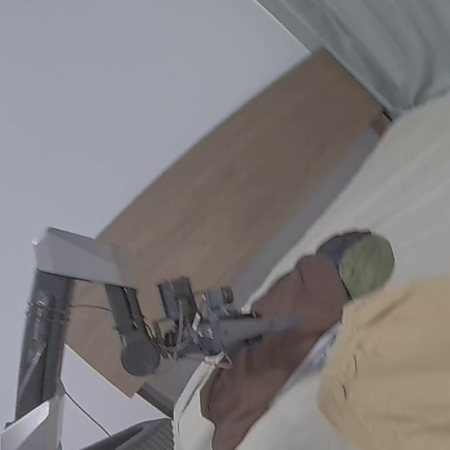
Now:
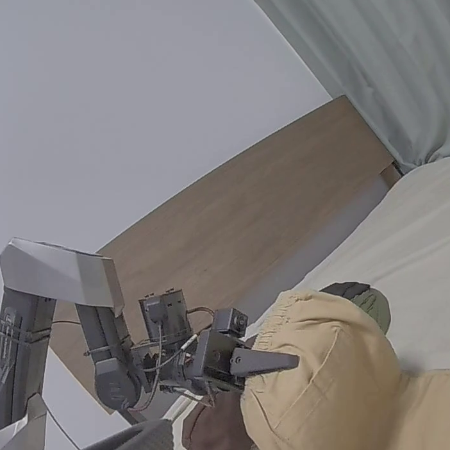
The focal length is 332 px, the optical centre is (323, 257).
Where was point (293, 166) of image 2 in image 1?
[280, 126]
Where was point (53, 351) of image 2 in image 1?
[69, 338]
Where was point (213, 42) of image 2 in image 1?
[181, 13]
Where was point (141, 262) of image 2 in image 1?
[140, 242]
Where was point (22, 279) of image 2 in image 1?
moved
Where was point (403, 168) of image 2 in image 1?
[392, 114]
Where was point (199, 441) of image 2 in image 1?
[217, 409]
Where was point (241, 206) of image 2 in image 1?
[232, 172]
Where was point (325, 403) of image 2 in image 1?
moved
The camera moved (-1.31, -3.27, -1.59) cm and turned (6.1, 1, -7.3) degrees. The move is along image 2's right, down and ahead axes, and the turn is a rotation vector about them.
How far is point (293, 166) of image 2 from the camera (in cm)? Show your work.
Match in image 1: (280, 126)
Lens distortion: too large to triangulate
Depth by eye ~ 126.3 cm
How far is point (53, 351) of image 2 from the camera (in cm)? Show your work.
Match in image 1: (69, 338)
Lens distortion: too large to triangulate
Depth by eye ~ 77.9 cm
